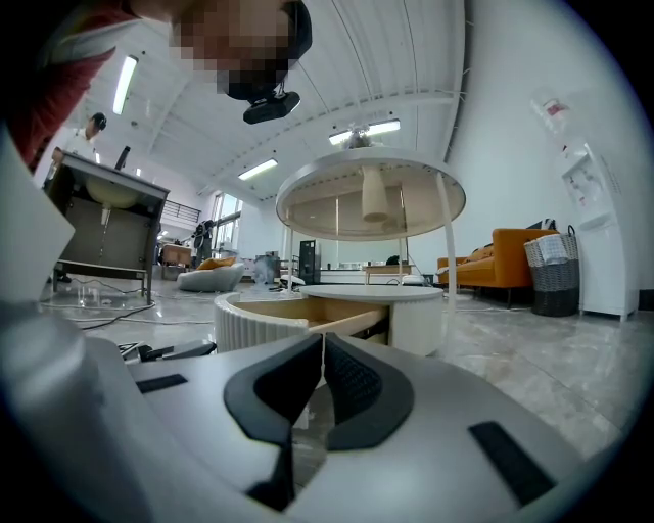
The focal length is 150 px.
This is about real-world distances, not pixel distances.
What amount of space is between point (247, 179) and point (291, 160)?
1.473 meters

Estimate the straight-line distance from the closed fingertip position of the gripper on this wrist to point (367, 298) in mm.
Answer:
200

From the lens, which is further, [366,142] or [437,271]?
[437,271]

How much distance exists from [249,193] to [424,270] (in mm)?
5368

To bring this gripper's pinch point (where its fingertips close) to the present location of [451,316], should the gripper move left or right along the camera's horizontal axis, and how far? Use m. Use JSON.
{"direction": "right", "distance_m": 0.209}

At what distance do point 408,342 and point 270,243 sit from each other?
4945 millimetres

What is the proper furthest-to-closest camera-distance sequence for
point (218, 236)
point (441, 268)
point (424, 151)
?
point (218, 236), point (424, 151), point (441, 268)

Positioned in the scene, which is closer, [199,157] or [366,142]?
[366,142]

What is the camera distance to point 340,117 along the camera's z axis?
1923mm

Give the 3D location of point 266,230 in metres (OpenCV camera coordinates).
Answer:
(-2.023, -1.000, 4.848)

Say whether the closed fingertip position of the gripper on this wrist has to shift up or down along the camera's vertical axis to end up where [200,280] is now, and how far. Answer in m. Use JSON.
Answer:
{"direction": "down", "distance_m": 0.162}

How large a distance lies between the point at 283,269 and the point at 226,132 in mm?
3556

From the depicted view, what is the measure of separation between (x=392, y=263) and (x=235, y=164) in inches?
165.92

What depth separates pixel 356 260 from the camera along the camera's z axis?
12.343 ft

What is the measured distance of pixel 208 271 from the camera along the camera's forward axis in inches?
56.72

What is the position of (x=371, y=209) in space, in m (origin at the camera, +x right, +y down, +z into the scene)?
(0.122, -0.141, 0.407)

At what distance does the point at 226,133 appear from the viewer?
2.095 metres

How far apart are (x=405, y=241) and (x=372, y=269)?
1209mm

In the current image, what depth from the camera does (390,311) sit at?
28.3 cm

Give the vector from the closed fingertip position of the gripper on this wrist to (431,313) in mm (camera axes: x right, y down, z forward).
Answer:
(237, 63, 185)

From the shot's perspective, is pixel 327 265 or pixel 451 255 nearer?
pixel 451 255

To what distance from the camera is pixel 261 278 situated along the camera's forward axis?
4.023 meters

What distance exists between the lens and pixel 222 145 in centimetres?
237.3

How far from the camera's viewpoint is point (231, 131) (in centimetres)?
207.8

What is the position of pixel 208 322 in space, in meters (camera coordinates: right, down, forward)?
(-0.533, 0.279, 0.567)

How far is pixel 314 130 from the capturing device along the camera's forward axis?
2225mm

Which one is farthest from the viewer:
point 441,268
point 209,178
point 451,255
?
point 209,178
